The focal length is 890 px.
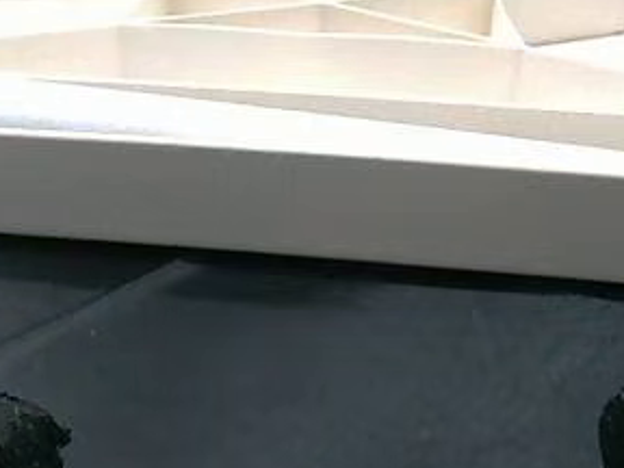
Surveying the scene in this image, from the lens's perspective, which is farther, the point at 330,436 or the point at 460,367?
the point at 460,367

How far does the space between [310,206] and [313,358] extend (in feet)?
0.147

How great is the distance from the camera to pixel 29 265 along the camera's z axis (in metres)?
0.271

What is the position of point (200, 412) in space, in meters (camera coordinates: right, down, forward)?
(-0.028, 0.045, 0.219)

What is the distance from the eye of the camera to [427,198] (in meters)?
0.251

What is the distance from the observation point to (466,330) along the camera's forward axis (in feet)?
0.836

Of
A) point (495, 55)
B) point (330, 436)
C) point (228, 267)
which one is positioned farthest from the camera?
point (495, 55)

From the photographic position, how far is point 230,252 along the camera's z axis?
269 millimetres

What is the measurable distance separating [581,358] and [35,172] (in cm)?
16.4

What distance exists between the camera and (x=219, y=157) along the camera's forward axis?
248 millimetres

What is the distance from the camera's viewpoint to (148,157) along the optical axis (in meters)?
0.250

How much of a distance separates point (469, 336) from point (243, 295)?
0.219 feet

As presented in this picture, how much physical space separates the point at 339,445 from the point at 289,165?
80 mm

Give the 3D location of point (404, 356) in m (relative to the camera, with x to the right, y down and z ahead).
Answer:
(0.025, 0.034, 0.242)

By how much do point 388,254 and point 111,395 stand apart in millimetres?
92

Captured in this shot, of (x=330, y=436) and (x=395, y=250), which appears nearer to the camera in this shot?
(x=330, y=436)

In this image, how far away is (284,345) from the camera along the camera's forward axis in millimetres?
242

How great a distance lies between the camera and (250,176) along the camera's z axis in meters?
0.251

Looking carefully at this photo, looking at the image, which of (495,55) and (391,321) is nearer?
(391,321)

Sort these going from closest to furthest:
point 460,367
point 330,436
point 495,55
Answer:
point 330,436 < point 460,367 < point 495,55

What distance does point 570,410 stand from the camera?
0.225m

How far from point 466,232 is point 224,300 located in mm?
73

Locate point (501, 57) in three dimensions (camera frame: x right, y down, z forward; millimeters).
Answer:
(70, -64, 339)
